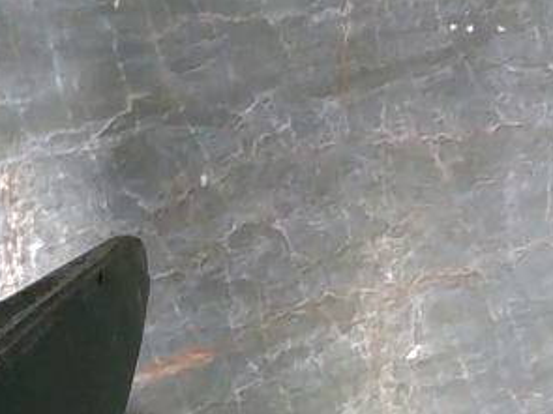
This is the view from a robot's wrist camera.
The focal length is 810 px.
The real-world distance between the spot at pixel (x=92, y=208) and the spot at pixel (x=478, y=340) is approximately 159mm.
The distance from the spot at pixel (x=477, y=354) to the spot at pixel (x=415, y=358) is 27mm.
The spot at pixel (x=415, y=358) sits 322mm from the camera.
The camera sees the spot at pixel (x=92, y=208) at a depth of 298mm.
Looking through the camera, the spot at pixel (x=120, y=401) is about 140mm away.
